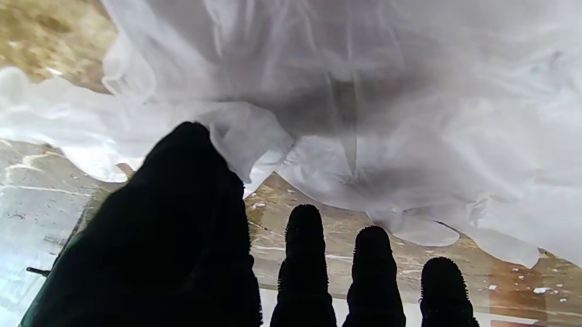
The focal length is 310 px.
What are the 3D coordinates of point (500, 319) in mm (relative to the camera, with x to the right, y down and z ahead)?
(311, 232, 448)

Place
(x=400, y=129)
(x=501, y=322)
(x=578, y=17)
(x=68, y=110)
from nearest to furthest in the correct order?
1. (x=578, y=17)
2. (x=400, y=129)
3. (x=68, y=110)
4. (x=501, y=322)

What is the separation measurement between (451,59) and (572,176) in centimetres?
7.3

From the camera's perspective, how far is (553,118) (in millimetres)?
95

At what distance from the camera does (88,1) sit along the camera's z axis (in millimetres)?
89

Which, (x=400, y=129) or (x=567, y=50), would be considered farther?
(x=400, y=129)

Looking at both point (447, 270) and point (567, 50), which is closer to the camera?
point (567, 50)

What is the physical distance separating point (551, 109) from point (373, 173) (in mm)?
66

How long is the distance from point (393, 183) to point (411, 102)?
0.170 feet

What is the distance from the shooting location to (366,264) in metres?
0.128

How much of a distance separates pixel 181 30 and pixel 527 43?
92 millimetres

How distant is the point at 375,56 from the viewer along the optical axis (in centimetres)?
9.0

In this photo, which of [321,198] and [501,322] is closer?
[321,198]

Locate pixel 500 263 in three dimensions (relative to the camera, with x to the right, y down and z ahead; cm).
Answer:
(14.5, 7.0, 21.2)

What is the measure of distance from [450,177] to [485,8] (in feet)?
0.249

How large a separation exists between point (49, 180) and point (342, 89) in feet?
0.864

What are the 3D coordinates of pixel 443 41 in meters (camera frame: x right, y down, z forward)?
(0.040, -0.032, 0.082)

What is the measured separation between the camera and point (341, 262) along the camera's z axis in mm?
303

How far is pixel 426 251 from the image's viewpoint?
0.745 feet

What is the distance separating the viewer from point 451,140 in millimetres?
114

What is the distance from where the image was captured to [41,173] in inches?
9.39

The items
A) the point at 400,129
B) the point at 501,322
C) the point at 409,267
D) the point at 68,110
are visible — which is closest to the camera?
the point at 400,129

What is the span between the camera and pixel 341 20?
3.26 inches
